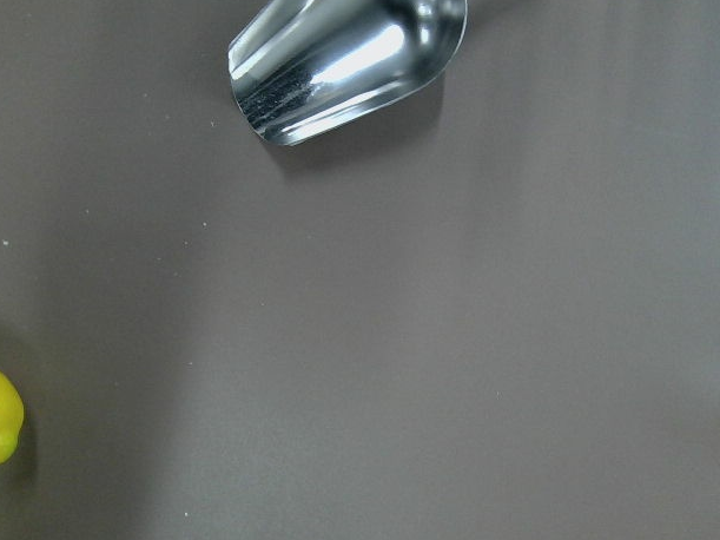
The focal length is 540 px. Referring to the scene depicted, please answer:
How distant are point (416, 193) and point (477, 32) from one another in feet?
0.38

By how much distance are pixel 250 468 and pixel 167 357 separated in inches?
3.42

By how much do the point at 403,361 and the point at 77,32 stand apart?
28.9 centimetres

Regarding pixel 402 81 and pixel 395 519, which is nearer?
pixel 402 81

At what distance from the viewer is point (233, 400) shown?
0.34 metres

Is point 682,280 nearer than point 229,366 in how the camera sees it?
No

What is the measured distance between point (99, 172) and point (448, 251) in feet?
0.74

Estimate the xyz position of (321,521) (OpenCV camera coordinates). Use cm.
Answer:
(-2.5, 16.1, 34.9)

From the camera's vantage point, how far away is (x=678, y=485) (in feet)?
1.23

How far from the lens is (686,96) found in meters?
0.37

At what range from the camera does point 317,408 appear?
349 millimetres

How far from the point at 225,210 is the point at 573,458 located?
28.2 centimetres

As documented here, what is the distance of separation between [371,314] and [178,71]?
0.20 m

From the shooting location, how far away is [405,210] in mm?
354

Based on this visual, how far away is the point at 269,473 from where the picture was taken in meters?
0.35

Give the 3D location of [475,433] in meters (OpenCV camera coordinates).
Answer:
(0.076, 0.108, 0.360)

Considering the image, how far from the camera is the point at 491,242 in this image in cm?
36.0

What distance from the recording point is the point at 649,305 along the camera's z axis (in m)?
0.37

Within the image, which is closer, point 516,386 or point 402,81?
point 402,81

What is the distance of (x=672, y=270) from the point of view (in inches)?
14.68

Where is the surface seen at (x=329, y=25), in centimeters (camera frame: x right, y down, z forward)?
(-1.8, -14.6, 32.4)
